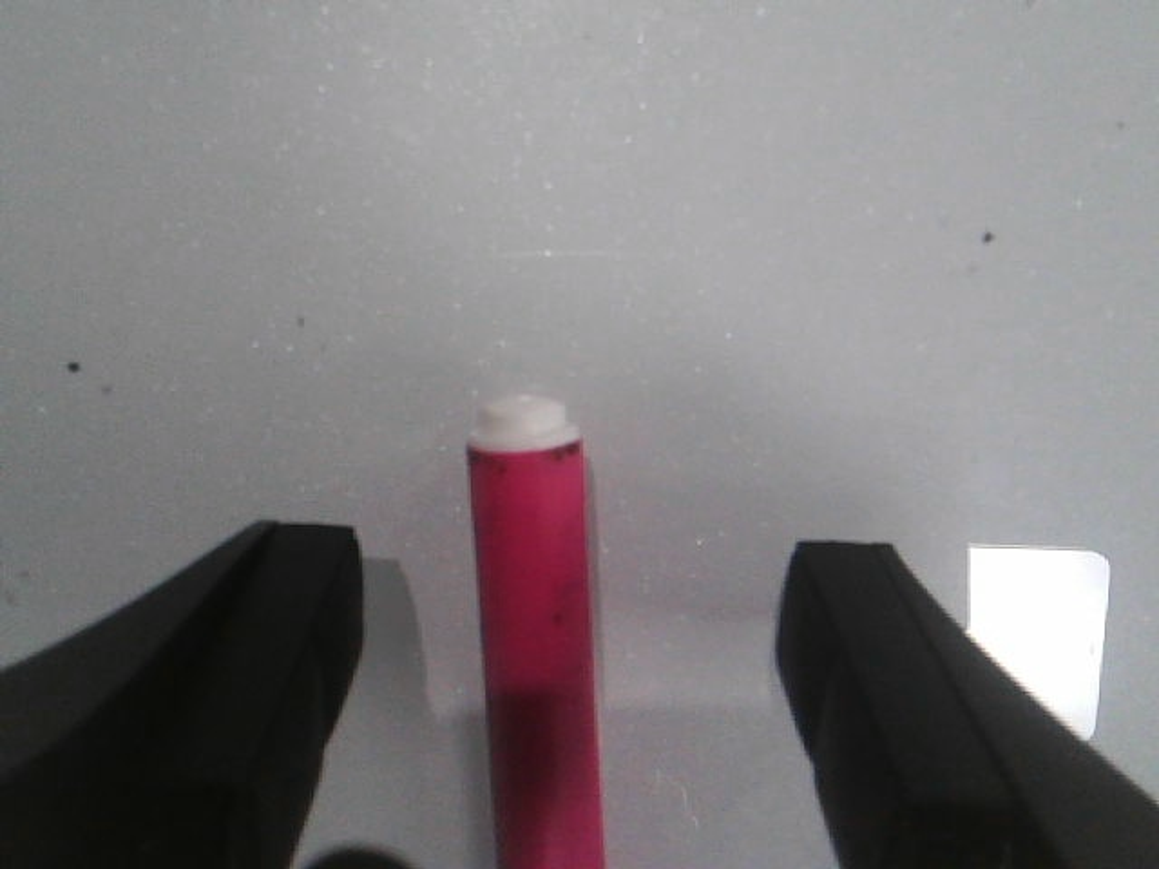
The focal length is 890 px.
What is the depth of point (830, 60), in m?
0.123
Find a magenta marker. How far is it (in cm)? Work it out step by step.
Location: (526, 451)
Edges: (482, 635), (591, 630)
Size in pixels = sqrt((591 - 482)**2 + (635 - 630)**2) = 109 px
Actual size ~ 1.5 cm
Depth = focal length * actual size / size in pixels = 890 * 1.5 / 109 = 12.2 cm
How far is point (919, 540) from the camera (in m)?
0.128
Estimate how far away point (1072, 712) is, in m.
0.130
